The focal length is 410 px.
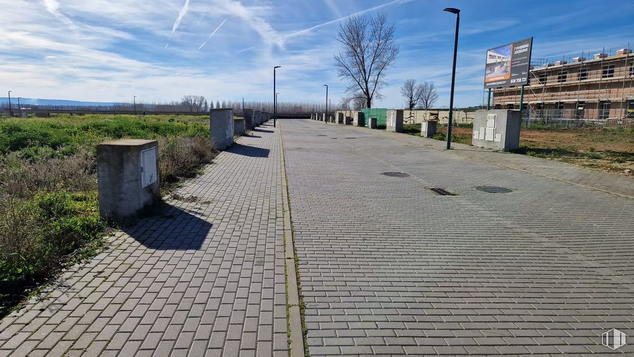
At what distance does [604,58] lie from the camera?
51375mm

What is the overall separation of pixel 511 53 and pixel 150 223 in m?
22.1

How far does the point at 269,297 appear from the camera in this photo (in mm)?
4145

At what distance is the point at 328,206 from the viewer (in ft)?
27.5

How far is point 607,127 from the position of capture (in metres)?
39.7

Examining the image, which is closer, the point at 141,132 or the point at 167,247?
the point at 167,247

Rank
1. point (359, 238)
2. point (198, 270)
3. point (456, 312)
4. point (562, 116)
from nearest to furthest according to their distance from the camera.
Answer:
1. point (456, 312)
2. point (198, 270)
3. point (359, 238)
4. point (562, 116)

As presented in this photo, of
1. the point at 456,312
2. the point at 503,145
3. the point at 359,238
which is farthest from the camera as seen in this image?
the point at 503,145

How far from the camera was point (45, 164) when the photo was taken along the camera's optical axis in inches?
394

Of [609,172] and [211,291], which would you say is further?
[609,172]

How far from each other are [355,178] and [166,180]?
17.0 feet

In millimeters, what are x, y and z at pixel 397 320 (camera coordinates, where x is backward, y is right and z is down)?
(-3799, 746, 1314)

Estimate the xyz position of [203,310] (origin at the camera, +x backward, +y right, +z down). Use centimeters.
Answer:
(-384, -106, 123)

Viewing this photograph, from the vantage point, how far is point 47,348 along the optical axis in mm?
3193

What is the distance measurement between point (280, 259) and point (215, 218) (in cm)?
231

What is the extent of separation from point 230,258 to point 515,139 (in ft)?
58.1

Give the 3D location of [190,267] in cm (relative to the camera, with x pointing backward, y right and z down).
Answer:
(-485, -149, 105)

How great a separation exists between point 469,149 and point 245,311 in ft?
61.2

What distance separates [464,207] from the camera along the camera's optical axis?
28.1 ft

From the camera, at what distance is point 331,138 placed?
1123 inches

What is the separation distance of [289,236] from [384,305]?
241 cm

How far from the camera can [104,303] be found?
3918 millimetres
